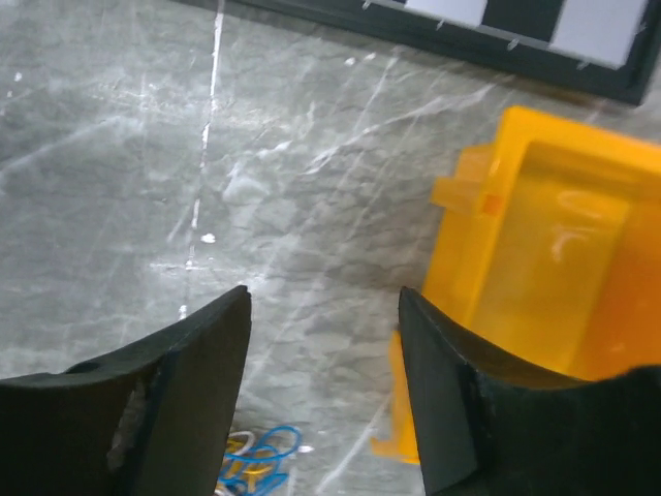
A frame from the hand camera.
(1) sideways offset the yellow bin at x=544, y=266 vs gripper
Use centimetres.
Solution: right: 12.1 centimetres
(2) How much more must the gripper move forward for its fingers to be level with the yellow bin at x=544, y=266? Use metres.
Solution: about 0.057 metres
